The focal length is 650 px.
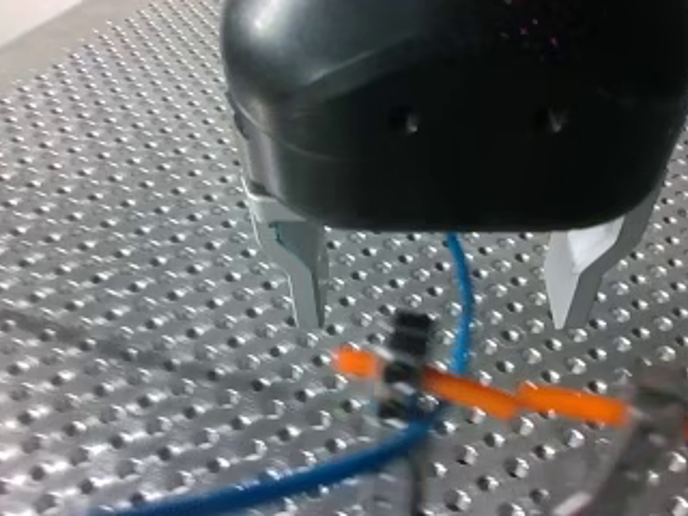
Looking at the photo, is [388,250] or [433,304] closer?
[433,304]

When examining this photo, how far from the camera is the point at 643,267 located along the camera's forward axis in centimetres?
34.2

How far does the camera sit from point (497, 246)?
355 millimetres

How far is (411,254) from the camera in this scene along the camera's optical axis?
34.8 centimetres

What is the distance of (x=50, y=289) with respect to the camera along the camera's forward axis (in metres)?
0.324

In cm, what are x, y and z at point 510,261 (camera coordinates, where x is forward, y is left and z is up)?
(34.4, -8.9, -0.2)

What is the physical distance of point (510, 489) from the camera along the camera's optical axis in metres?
0.242

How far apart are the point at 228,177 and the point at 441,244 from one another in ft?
0.452

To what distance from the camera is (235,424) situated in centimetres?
26.6

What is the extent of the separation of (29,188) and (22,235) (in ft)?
0.163

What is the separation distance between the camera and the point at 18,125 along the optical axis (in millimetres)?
444

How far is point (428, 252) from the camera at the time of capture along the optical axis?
1.156 ft

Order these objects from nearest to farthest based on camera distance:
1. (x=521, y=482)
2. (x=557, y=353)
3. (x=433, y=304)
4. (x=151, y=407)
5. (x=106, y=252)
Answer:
(x=521, y=482) < (x=151, y=407) < (x=557, y=353) < (x=433, y=304) < (x=106, y=252)

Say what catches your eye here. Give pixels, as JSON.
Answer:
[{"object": "orange strip", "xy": [486, 394]}, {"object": "small black clip", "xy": [411, 332]}]

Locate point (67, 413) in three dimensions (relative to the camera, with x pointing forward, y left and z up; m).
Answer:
(0.268, 0.110, -0.062)

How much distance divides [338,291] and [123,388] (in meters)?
0.107

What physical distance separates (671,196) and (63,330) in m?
0.347

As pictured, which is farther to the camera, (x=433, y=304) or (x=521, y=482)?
(x=433, y=304)
